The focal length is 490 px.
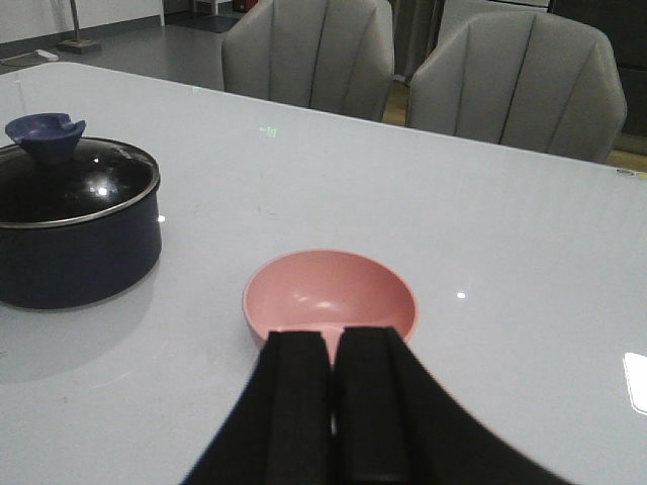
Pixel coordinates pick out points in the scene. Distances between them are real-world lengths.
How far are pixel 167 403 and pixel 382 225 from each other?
0.33 meters

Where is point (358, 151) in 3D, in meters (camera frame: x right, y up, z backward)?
(0.050, 0.129, -0.792)

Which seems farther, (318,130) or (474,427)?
(318,130)

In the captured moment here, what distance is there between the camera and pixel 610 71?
3.615 ft

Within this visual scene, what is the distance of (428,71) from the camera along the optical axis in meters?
1.19

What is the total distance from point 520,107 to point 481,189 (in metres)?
0.63

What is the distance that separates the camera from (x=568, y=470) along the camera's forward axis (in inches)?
13.42

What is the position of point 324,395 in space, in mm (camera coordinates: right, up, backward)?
(-1, -30, -92)

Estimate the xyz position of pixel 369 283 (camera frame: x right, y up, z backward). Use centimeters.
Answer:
(3.7, -4.6, -43.9)

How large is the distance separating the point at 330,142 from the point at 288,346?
72.5cm

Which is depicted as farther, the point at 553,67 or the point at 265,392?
the point at 553,67

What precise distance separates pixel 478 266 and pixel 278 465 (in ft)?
1.64

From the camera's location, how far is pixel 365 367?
0.10m

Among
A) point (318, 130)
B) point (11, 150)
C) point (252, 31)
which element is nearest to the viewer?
point (11, 150)

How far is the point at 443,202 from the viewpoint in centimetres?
66.6

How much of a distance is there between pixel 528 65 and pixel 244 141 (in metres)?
0.79

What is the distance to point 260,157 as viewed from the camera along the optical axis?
74.4cm

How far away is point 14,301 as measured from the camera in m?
0.43

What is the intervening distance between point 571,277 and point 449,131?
0.79 meters

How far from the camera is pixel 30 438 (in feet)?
1.09

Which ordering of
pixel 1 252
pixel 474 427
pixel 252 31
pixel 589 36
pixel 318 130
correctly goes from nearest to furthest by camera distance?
1. pixel 474 427
2. pixel 1 252
3. pixel 318 130
4. pixel 589 36
5. pixel 252 31

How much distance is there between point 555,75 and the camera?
1.17 metres
